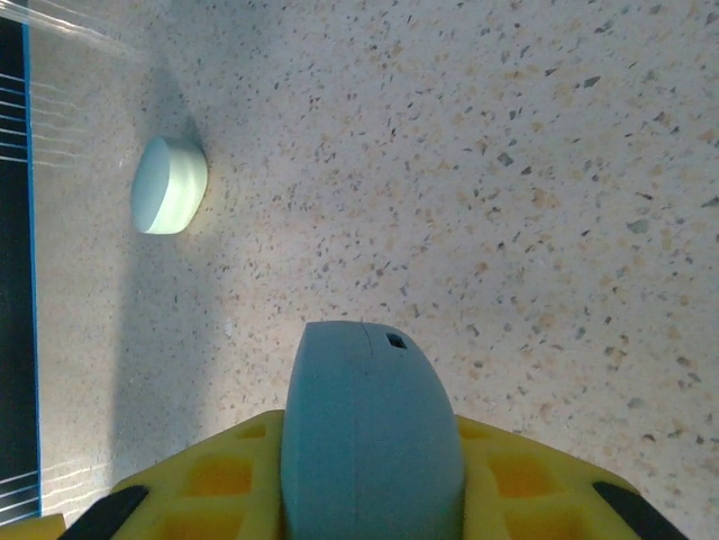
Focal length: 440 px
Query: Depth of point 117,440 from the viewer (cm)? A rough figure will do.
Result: 35 cm
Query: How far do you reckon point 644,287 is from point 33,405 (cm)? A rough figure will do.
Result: 75 cm
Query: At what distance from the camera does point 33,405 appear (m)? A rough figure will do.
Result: 0.61 m
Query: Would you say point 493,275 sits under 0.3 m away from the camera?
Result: Yes
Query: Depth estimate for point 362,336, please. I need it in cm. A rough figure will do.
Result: 8 cm
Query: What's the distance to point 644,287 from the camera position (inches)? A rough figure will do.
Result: 4 in
